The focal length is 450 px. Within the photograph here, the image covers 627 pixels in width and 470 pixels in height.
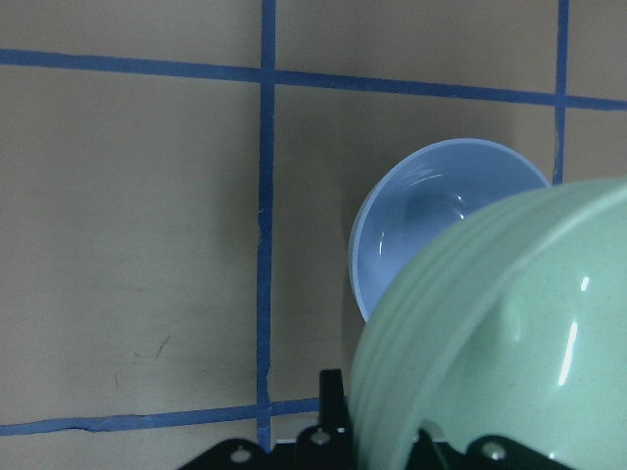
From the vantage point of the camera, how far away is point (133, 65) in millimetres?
302

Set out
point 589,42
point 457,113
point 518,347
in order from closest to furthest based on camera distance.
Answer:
point 518,347, point 457,113, point 589,42

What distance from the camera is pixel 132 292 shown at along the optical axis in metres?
0.310

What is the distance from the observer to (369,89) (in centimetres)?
33.8

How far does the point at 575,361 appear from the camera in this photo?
0.571ft

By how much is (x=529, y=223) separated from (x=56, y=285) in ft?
0.966

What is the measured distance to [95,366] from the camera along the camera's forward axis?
308 mm

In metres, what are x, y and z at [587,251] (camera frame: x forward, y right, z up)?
(0.157, 0.094, -0.005)

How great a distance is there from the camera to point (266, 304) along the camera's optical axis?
331 mm

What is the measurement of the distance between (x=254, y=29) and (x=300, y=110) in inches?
2.48

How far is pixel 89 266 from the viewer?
30.3 cm

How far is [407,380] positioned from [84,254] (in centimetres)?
26.4

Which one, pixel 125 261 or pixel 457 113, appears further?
pixel 457 113

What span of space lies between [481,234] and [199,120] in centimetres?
24.2

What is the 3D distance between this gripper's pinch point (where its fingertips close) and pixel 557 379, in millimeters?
82

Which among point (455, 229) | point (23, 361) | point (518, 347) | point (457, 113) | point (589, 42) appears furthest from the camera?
point (589, 42)

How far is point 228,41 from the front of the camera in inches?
12.39

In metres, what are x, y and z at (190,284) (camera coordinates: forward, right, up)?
(0.318, -0.088, -0.033)

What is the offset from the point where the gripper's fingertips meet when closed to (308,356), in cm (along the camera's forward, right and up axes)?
(18.0, -1.8, -3.2)

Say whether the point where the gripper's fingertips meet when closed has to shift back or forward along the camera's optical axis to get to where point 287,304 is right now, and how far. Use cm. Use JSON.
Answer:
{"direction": "forward", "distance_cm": 17.4}

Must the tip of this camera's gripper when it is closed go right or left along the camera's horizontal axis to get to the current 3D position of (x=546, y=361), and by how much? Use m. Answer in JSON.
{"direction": "right", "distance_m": 0.075}

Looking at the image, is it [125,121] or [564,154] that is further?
[564,154]

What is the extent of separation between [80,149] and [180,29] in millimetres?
104

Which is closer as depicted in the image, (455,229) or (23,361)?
(455,229)

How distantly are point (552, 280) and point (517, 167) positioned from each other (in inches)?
6.04

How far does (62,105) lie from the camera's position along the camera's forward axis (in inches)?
11.57

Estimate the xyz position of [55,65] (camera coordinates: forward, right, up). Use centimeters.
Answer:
(29.1, -16.8, 11.1)
